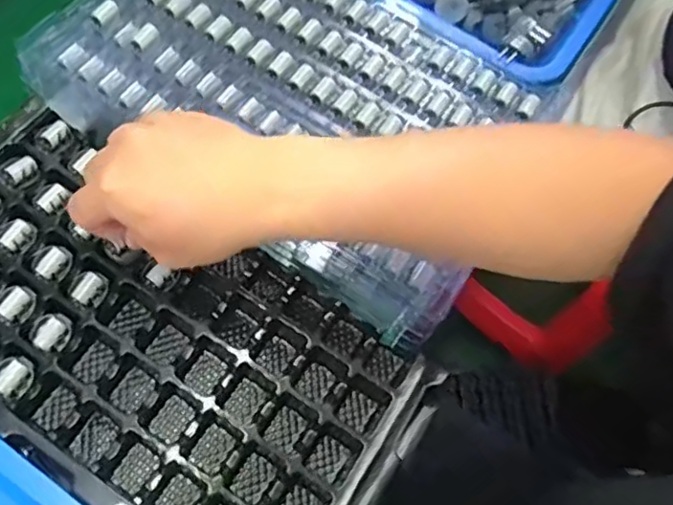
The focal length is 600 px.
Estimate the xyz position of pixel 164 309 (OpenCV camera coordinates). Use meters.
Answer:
(-0.117, 0.039, 0.389)

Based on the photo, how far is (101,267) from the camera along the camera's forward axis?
1.290 feet

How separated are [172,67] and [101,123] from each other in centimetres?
7.4

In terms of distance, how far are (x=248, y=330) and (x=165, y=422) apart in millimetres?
86

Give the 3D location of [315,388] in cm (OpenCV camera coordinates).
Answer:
(-1.7, 9.6, 41.5)

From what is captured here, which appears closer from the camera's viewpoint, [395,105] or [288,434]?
[288,434]

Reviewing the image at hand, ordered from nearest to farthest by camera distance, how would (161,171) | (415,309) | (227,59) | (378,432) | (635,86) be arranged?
(161,171)
(378,432)
(415,309)
(227,59)
(635,86)

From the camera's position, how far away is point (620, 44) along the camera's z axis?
84.1cm

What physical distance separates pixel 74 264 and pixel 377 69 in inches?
10.94

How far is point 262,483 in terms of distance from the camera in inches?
14.98

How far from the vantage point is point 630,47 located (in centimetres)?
82.6

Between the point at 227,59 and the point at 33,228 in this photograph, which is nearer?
the point at 33,228

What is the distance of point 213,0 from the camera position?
0.489 m

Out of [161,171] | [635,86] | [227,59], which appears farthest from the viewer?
[635,86]

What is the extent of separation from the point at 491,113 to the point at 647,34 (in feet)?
1.462

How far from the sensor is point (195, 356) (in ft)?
1.268

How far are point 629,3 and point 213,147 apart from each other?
30.41 inches

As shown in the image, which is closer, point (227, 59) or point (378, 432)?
point (378, 432)

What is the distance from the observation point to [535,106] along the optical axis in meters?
0.505

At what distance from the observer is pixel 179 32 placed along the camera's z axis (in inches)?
18.65

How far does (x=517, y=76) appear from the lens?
1.688 feet

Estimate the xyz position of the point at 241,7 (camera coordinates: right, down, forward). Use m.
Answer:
(-0.081, -0.201, 0.493)

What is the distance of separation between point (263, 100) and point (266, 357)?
0.197 meters
